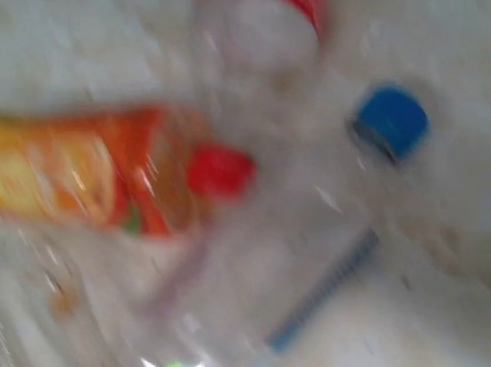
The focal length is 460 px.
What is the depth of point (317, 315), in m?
0.217
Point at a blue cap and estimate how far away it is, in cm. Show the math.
Pixel: (391, 122)
Opposite edges: (369, 149), (411, 96)
Apparent size = sqrt((411 - 369)**2 + (149 - 96)**2) = 68 px
Physical size ~ 2.7 cm
Distance = focal length * physical size / apparent size = 460 * 2.7 / 68 = 18.3 cm
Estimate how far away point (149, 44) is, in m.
0.275
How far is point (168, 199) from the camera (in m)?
0.196
